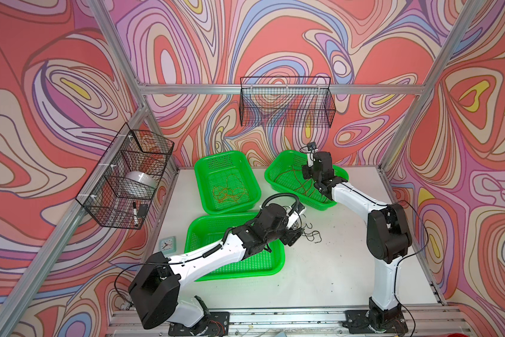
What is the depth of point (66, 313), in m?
0.59
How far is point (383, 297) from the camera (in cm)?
62.9
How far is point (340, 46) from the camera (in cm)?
84.4
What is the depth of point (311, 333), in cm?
73.1
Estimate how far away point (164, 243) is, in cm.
91.1
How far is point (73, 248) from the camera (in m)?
0.63
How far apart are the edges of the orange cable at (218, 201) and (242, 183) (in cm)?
15.6
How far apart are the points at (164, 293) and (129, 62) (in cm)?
87.4
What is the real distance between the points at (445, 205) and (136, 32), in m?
1.30
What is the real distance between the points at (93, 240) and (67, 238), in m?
0.14
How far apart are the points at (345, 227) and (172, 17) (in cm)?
106.0
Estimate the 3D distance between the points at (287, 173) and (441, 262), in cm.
77.3
